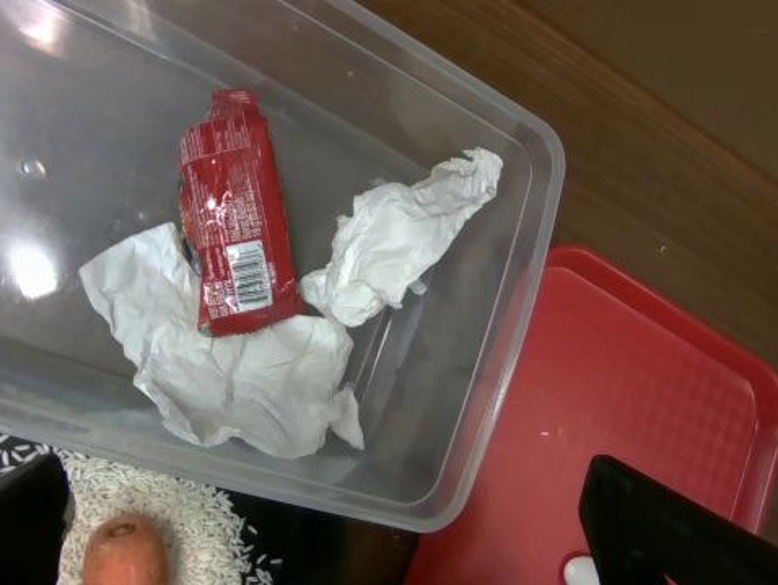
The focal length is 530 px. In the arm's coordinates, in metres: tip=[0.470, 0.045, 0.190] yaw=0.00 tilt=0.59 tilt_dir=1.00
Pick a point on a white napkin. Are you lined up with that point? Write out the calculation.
White napkin: pixel (248, 385)
Going straight down, the gripper lands at: (209, 378)
Gap right in the image: about 0.021 m
Gap up in the image: about -0.005 m
Image right, in the arm's axes = (cos(yaw), sin(yaw)) = (cos(0.00), sin(0.00)) = (1.000, 0.000)
Image up, in the arm's axes = (-sin(yaw), cos(yaw)) = (0.000, 1.000)
Move = gap right * image right + gap up * image up = 0.021 * (1.000, 0.000) + (-0.005) * (0.000, 1.000) = (0.021, -0.005) m
Target = tip + move = (0.470, 0.045) + (0.021, -0.005) = (0.491, 0.040) m
Length of the move = sqrt(0.021^2 + (-0.005)^2) = 0.022 m
Lined up (within 0.02 m)? 0.022 >= 0.02, so no
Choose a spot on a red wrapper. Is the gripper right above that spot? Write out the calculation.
Red wrapper: pixel (233, 211)
Going straight down, the gripper lands at: (209, 378)
Gap right in the image: about 0.010 m
Gap up in the image: about 0.079 m
Image right, in the arm's axes = (cos(yaw), sin(yaw)) = (cos(0.00), sin(0.00)) = (1.000, 0.000)
Image up, in the arm's axes = (-sin(yaw), cos(yaw)) = (0.000, 1.000)
Move = gap right * image right + gap up * image up = 0.010 * (1.000, 0.000) + 0.079 * (0.000, 1.000) = (0.010, 0.079) m
Target = tip + move = (0.470, 0.045) + (0.010, 0.079) = (0.480, 0.124) m
Length of the move = sqrt(0.010^2 + 0.079^2) = 0.080 m
Lined up (within 0.02 m)? 0.080 >= 0.02, so no
